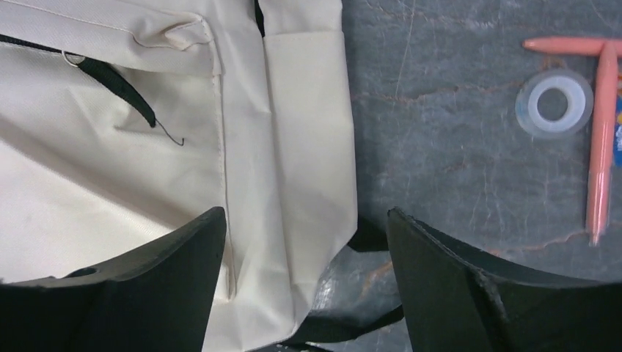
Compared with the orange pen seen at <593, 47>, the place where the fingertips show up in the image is lower.
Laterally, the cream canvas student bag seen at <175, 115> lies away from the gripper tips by 3.1 in to the left.
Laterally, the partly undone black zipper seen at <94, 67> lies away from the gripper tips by 4.3 in to the left.
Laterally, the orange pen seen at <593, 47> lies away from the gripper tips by 7.9 in to the right.
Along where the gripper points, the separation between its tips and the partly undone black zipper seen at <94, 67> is 2.5 in.
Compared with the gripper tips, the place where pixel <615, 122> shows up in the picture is higher.
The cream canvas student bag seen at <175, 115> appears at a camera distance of 7.4 in.
